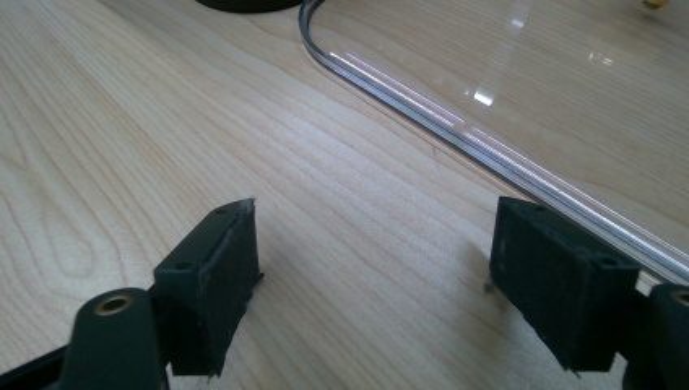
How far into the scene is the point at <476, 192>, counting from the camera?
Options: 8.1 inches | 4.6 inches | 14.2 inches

4.6 inches

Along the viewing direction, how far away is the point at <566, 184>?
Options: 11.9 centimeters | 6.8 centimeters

11.9 centimeters

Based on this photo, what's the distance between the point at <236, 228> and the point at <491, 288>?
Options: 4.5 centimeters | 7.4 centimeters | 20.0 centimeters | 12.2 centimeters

7.4 centimeters

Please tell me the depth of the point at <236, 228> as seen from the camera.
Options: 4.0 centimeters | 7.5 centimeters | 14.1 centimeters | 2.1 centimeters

7.5 centimeters

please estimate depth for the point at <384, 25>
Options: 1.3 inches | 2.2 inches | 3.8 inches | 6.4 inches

6.4 inches

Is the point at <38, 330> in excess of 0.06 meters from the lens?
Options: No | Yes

Yes

